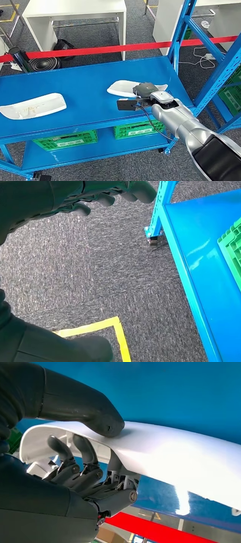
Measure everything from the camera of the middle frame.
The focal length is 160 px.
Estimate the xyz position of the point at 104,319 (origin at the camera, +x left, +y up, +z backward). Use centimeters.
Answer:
(2.6, -7.6, -25.4)

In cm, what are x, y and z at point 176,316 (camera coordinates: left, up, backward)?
(-8.4, -6.8, -25.3)

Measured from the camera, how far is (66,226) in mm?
305

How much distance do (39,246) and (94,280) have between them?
0.127m

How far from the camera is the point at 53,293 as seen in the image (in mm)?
267

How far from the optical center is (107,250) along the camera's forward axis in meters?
0.289

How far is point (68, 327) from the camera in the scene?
0.251 m

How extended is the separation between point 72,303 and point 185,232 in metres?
0.194

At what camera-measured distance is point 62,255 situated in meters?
0.287

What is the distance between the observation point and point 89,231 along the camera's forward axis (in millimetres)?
301

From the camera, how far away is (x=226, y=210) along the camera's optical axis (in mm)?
195

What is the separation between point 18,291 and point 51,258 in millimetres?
81

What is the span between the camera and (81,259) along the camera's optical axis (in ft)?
0.934

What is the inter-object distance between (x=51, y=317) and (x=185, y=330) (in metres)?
0.208

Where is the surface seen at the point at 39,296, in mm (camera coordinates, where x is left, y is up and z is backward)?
(139, -43, -266)

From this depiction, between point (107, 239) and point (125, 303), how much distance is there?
4.62 inches

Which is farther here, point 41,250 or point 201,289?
point 41,250

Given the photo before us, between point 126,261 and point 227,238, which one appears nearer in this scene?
point 227,238

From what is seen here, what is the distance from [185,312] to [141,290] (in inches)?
2.86

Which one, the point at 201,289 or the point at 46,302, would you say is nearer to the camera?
the point at 201,289

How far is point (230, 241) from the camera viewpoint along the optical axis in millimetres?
161
